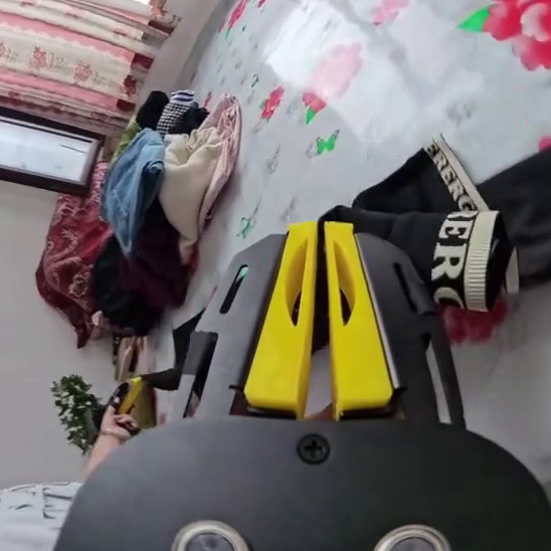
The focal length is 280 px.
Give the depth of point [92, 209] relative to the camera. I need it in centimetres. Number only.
191.9

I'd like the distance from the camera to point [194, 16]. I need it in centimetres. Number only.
131.9

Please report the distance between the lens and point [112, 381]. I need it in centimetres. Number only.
192.5

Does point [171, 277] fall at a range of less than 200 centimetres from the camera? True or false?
true

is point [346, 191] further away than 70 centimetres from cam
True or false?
false

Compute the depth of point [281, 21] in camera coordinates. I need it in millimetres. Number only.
673

